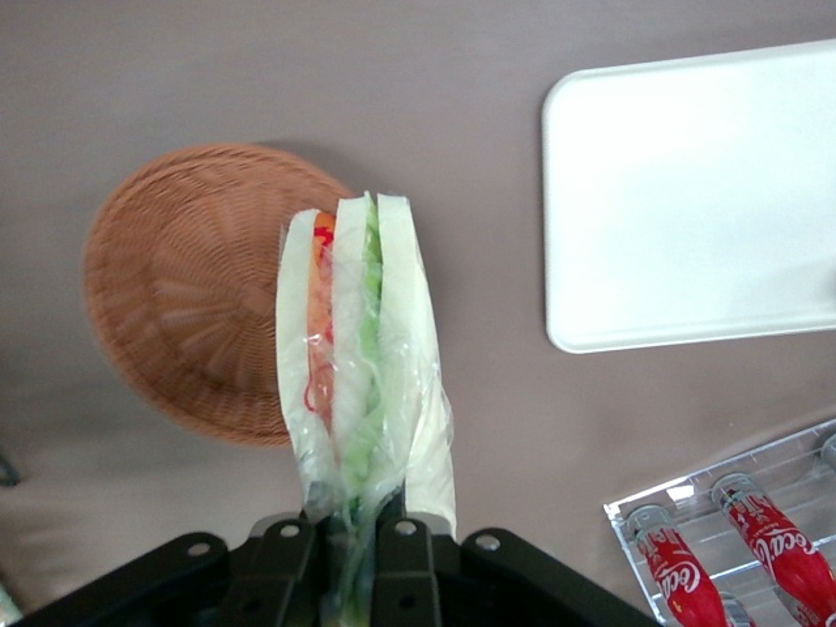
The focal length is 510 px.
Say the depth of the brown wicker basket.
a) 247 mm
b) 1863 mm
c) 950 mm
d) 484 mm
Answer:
d
